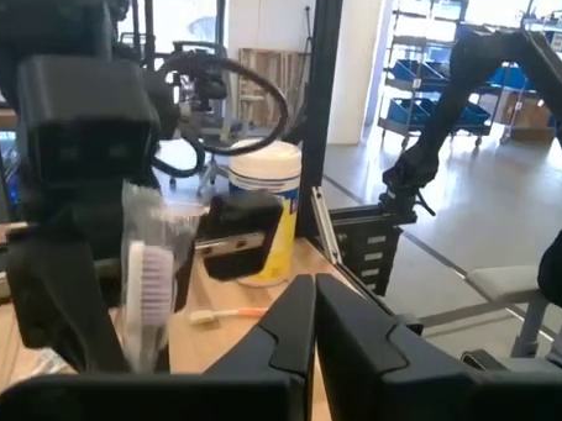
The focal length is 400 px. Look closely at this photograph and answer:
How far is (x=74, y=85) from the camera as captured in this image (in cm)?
15.6

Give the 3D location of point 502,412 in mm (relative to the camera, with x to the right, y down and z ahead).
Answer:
(20, 18, 36)

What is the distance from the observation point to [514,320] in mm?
2024

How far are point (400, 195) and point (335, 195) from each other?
2.502 meters

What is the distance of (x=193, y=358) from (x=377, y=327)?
1.493 ft

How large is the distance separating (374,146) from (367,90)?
676mm

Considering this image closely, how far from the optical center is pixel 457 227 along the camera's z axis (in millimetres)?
3015

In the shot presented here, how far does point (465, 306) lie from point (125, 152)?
2.252 metres

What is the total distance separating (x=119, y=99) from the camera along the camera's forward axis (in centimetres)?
16.2

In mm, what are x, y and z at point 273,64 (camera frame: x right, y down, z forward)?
(-94, -1822, 5015)

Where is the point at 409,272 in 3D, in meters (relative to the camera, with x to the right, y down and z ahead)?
(0.764, 0.368, 2.374)

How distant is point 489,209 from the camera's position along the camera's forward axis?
3.415 metres

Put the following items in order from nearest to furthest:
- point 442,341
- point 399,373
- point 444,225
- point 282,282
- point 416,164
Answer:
point 399,373, point 282,282, point 416,164, point 442,341, point 444,225

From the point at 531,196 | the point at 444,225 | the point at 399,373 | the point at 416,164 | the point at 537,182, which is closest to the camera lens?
the point at 399,373

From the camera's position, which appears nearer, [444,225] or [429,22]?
[444,225]

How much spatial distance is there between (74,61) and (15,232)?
0.075 m

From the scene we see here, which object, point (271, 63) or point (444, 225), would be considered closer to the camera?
point (444, 225)

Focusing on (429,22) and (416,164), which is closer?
(416,164)

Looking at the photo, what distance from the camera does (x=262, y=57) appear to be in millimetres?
4953

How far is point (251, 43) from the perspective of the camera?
4.839 m

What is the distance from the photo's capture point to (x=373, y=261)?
888 mm

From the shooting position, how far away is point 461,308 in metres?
2.084

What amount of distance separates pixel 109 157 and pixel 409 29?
5.386 metres
